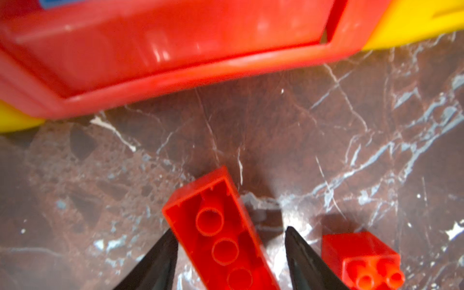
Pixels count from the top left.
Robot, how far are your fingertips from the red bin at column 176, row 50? Distance is 91 mm.
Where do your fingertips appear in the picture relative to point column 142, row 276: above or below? The fingertips appear above point column 142, row 276 in the picture.
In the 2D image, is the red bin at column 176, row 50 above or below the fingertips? In the 2D image, the red bin at column 176, row 50 is above the fingertips.
